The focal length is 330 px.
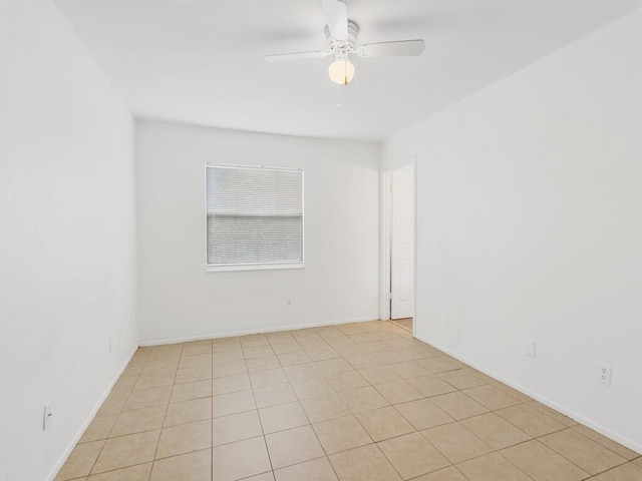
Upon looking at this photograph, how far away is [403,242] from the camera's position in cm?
461

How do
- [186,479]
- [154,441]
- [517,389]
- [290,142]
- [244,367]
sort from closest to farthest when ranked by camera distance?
[186,479], [154,441], [517,389], [244,367], [290,142]

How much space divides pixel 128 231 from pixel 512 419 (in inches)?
139

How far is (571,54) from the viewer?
2127 millimetres

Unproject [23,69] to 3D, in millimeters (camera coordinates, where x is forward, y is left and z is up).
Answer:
(1432, 1302, 749)

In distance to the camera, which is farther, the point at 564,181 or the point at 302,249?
the point at 302,249

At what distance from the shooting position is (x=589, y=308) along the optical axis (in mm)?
2059

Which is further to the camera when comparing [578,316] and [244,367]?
[244,367]

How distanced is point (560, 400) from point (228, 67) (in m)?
3.31

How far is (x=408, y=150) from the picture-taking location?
3887mm

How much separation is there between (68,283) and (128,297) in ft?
4.57

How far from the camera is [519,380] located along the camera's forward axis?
2.54 meters

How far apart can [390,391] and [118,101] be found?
333 cm

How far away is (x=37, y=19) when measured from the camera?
1.56 metres

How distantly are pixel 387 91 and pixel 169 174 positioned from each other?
2467 millimetres

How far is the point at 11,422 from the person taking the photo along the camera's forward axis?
4.41 feet

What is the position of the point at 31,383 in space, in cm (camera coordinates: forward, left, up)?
(149, 132, -65)

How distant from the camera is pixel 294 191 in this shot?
417 centimetres

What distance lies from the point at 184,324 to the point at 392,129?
333cm

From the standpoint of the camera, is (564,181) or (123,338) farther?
(123,338)

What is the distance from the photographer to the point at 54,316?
1.69 m

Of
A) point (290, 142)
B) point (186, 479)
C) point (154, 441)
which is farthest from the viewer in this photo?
point (290, 142)

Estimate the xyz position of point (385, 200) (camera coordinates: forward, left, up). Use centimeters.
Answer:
(443, -88, 54)
